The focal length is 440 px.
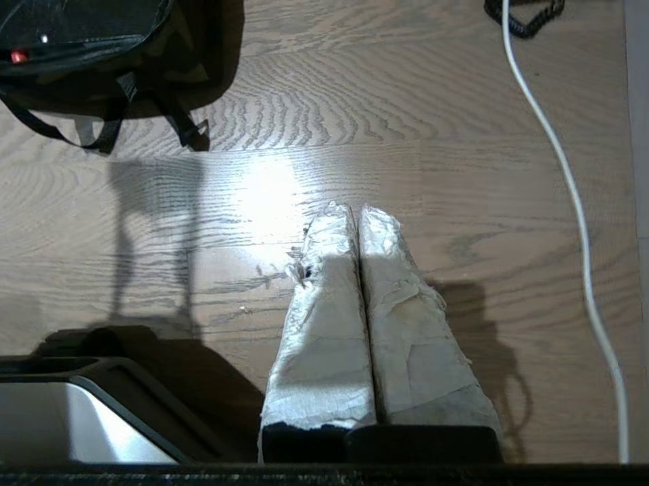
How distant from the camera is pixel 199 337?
607 mm

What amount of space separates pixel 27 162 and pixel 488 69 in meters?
0.667

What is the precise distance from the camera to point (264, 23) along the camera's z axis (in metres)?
0.612

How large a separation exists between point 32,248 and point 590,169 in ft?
2.587

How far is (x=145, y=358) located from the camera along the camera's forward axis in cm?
61.0

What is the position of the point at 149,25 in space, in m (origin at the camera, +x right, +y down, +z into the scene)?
(-0.186, -0.232, 0.459)

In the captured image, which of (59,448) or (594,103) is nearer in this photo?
(59,448)

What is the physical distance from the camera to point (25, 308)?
617mm

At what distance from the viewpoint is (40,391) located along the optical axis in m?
0.356

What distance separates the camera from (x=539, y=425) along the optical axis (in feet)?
1.948

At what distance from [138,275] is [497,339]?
50.6cm

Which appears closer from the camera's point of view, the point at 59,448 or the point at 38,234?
the point at 59,448

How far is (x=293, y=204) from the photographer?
23.87 inches

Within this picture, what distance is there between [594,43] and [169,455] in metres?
0.706

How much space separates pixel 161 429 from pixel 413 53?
21.64 inches

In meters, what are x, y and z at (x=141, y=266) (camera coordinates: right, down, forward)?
(-0.259, 0.033, 0.612)

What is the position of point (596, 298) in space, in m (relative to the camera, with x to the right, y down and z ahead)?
(0.366, 0.075, 0.588)

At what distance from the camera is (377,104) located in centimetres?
60.5

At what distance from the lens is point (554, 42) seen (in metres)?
0.595

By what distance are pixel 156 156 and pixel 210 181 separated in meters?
0.086
